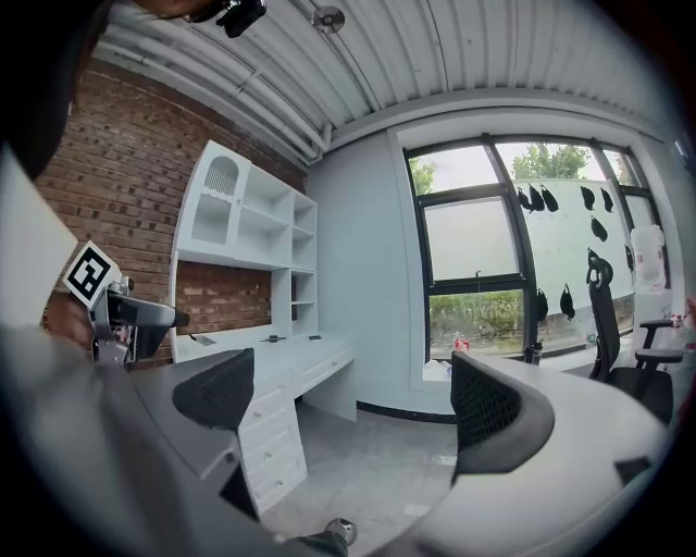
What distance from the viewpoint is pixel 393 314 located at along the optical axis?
1194 millimetres

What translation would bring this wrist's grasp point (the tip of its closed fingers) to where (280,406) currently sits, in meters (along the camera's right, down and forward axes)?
(-0.267, 0.473, 0.426)

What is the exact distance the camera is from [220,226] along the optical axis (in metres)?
0.768

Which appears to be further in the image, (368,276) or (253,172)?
(368,276)

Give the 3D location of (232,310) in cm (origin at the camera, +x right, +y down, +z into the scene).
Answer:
(-81.6, 24.4, 100.5)

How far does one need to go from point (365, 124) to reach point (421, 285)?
1680mm

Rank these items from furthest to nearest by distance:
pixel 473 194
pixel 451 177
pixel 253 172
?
pixel 451 177 → pixel 473 194 → pixel 253 172

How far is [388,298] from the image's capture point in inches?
48.05

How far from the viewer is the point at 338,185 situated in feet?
5.062

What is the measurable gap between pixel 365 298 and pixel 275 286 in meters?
0.709

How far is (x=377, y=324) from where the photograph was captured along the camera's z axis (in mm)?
1232

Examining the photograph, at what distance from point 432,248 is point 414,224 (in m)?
0.340

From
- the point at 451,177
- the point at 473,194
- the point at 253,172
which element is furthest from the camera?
the point at 451,177

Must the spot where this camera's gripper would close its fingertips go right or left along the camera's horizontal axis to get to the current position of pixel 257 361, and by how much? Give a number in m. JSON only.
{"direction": "left", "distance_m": 0.409}

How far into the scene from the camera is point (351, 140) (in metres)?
1.543

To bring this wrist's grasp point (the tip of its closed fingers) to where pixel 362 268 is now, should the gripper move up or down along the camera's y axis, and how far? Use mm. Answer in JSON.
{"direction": "up", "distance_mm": 117}

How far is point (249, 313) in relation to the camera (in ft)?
3.686

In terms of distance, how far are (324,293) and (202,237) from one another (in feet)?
3.346

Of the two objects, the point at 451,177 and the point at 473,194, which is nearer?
the point at 473,194

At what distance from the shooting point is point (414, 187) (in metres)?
1.434

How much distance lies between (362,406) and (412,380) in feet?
1.739

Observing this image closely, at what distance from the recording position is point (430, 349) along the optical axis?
127.1 centimetres

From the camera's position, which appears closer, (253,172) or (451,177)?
(253,172)

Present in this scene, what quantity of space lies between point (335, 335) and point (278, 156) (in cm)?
184.4

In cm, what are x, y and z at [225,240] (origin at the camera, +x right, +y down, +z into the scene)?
(-64.6, -18.5, 74.0)

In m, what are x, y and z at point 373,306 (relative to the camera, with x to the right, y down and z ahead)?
(0.199, 0.237, 1.262)

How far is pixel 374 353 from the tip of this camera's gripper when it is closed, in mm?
1263
